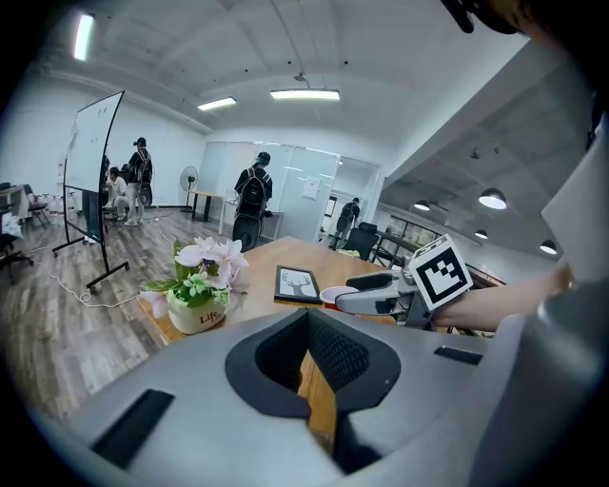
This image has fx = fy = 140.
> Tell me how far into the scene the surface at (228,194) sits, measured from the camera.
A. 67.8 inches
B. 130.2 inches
B
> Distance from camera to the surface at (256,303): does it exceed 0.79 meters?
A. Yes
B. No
B
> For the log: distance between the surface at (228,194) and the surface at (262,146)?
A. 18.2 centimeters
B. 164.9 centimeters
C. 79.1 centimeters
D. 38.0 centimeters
B
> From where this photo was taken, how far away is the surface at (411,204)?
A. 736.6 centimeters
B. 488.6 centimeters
B
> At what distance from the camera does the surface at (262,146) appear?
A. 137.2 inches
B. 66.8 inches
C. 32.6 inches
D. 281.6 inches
A
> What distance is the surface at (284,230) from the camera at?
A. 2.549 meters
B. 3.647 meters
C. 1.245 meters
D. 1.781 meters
B
